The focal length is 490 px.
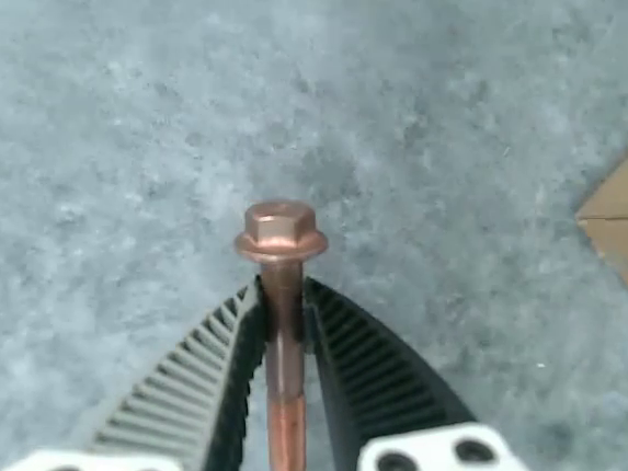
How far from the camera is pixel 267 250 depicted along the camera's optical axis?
11.3 cm

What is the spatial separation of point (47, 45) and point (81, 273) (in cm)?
5.9

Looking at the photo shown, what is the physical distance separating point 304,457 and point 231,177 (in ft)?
0.26

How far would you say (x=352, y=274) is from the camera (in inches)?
5.52

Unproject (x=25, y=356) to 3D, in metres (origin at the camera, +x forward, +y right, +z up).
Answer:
(0.131, -0.076, -0.032)

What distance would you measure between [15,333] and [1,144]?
49mm

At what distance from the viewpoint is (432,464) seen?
0.07 meters

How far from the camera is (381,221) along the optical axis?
14.0cm

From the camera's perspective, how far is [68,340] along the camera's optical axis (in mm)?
132

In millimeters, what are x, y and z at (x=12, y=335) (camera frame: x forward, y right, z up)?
(131, -79, -26)

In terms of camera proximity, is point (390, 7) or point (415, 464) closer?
point (415, 464)

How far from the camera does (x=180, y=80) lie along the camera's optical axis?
132mm

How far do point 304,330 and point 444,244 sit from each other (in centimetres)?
5.1

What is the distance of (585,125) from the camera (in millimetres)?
148

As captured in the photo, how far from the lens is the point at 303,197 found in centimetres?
13.6

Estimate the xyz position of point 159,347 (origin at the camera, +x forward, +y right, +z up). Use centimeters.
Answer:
(13.4, -4.2, -3.0)

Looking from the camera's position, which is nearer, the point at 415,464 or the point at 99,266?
the point at 415,464

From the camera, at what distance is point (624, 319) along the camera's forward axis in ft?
0.50

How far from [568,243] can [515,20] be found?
6.8 centimetres

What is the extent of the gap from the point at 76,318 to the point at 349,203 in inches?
3.12
